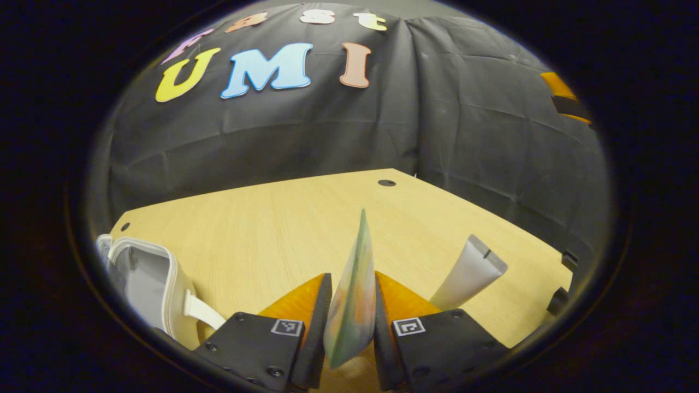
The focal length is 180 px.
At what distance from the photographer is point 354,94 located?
0.696m

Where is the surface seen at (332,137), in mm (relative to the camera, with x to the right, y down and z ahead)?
(-74, -322, 735)

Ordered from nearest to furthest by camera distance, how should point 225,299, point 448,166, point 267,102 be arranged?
point 225,299
point 267,102
point 448,166

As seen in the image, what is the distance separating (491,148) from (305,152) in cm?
81.7

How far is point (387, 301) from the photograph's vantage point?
0.094 m

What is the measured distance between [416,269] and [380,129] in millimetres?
743

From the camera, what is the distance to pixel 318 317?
0.074m

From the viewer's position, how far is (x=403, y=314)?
7.6 centimetres

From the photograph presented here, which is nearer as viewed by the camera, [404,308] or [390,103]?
[404,308]

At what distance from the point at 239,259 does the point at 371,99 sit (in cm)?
89.5

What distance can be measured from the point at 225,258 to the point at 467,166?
37.11 inches

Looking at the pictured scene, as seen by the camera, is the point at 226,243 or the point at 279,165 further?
the point at 279,165

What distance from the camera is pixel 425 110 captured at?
0.771 m

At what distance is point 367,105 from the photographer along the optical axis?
73.2cm

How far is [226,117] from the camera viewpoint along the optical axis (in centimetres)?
52.8

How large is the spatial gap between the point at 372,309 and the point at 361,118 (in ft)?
2.751

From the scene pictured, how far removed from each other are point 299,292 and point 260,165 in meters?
0.700

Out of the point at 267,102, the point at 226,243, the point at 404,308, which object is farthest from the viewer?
the point at 267,102

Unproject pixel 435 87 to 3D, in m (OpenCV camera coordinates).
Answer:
(0.456, -0.678, 0.654)

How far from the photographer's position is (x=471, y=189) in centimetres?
65.8

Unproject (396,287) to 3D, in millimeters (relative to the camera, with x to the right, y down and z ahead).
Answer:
(35, 74, 112)

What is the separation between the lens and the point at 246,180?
0.658 meters

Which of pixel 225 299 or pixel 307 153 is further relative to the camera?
pixel 307 153
